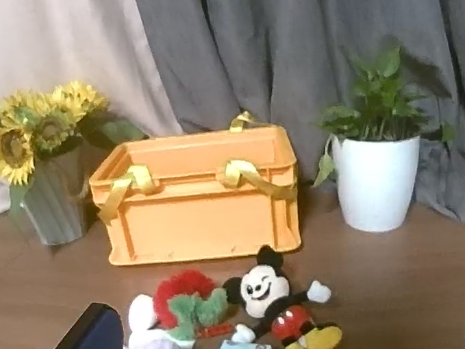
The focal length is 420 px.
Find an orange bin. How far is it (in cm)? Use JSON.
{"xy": [198, 196], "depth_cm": 56.0}
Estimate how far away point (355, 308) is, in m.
0.491
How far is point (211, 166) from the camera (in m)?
0.717
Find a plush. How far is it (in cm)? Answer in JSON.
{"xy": [266, 295], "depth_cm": 45.7}
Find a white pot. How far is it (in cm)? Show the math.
Position in the image: (376, 175)
Endpoints: (337, 185), (413, 184)
Apparent size = sqrt((413 - 337)^2 + (185 - 184)^2) = 76 px
Actual size ≈ 11.8 cm
Depth = focal length * actual size / apparent size = 420 * 11.8 / 76 = 65.2 cm
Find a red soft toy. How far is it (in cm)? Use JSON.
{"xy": [190, 280], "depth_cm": 45.5}
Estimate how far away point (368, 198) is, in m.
0.627
